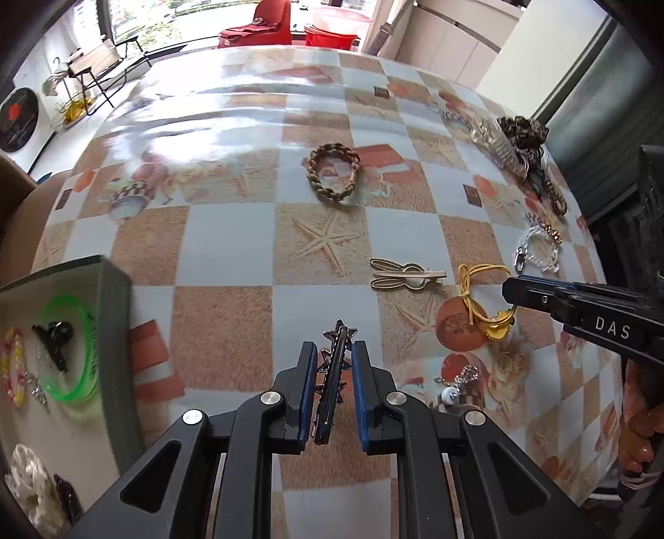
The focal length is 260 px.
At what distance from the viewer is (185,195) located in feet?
0.538

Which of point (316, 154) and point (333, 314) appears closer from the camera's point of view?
point (333, 314)

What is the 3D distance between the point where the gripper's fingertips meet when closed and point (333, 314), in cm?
2.9

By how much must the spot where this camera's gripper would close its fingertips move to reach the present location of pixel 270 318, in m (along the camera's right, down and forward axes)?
(-0.038, -0.014, 0.016)

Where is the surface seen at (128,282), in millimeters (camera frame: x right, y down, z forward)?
(-140, -1, 132)

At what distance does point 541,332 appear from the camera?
18.3 centimetres

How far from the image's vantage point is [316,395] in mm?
129

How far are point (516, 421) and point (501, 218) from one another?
0.644ft

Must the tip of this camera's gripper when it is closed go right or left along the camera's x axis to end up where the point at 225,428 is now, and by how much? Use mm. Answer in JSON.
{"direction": "left", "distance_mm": 34}

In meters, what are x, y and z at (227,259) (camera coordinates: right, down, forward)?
(-0.069, -0.015, 0.154)

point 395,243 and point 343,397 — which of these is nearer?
point 343,397

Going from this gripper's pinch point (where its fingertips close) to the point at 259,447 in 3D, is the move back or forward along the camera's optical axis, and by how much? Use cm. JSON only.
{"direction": "back", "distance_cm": 7.6}

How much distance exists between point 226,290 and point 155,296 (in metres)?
0.051

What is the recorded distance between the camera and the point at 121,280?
123mm

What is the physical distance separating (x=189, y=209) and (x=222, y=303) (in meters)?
0.079

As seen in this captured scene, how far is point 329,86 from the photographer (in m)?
0.242

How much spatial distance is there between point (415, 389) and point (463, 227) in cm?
14.2

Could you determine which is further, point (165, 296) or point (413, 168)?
point (413, 168)

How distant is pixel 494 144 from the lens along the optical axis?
0.255m

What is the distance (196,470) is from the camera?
46 mm

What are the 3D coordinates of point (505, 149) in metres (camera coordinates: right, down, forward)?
(0.225, -0.176, 0.248)

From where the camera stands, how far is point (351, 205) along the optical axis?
0.607 feet

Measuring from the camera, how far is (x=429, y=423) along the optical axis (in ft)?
0.208

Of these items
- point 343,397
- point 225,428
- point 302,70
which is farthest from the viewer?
point 302,70

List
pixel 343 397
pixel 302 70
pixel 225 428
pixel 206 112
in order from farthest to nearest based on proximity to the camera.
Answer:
pixel 302 70, pixel 206 112, pixel 343 397, pixel 225 428

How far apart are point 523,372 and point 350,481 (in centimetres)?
16.3

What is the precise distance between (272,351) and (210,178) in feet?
0.463
